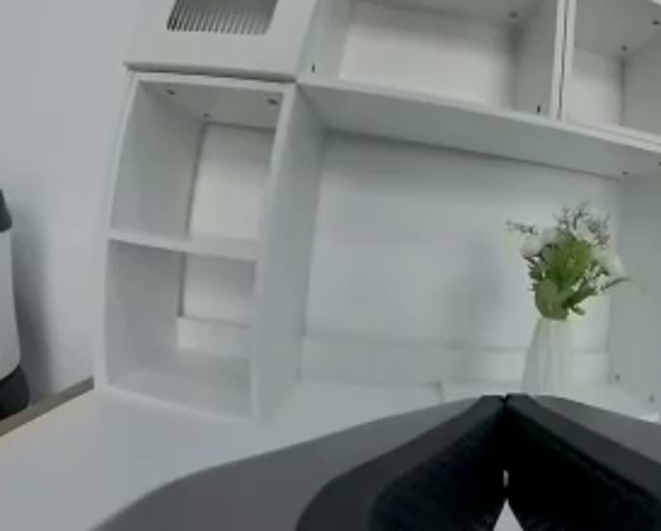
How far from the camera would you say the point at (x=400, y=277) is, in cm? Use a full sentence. From the lens, the point at (x=400, y=277) is about 73.7 centimetres away.
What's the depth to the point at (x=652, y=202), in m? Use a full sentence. From where the picture was taken, the point at (x=652, y=202) is about 0.510 metres away.
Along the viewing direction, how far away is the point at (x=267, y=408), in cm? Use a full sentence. The point at (x=267, y=408) lies at roughly 57.9 centimetres from the camera.
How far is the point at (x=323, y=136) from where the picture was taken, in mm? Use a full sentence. The distance from the camera to the point at (x=323, y=136) is 708 millimetres.
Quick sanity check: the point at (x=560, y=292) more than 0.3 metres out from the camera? yes
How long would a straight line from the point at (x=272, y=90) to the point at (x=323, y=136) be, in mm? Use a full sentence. The real-world distance between the point at (x=272, y=90) and the point at (x=323, y=136) is approximately 202 millimetres.
